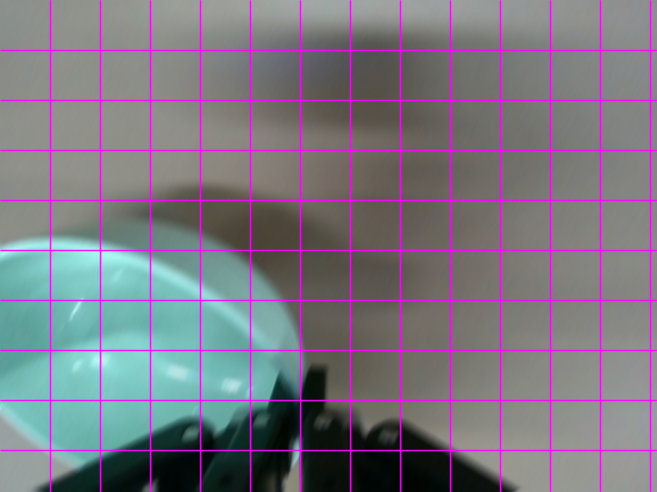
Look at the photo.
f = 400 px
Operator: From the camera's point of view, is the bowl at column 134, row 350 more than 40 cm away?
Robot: no
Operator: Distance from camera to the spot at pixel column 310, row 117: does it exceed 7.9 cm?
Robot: yes
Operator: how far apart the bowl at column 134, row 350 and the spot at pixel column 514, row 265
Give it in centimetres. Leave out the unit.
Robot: 19.1
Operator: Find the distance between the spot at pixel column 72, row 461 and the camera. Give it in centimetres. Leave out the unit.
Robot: 17.1
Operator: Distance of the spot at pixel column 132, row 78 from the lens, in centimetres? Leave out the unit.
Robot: 16.9
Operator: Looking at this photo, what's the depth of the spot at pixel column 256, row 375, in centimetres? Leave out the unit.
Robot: 19.4
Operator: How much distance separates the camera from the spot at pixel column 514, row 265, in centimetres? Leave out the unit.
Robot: 19.9
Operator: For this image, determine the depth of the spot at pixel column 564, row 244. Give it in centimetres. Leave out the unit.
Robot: 19.2
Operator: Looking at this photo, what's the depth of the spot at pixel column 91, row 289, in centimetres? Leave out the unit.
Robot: 17.2
